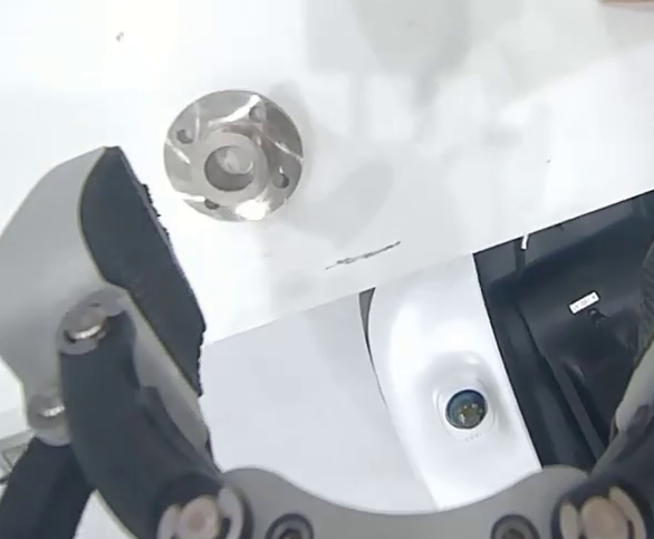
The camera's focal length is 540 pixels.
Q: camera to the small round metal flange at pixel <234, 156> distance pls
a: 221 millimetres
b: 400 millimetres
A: a
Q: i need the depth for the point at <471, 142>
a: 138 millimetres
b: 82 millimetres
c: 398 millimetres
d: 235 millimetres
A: d
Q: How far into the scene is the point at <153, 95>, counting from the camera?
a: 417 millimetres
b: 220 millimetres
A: b
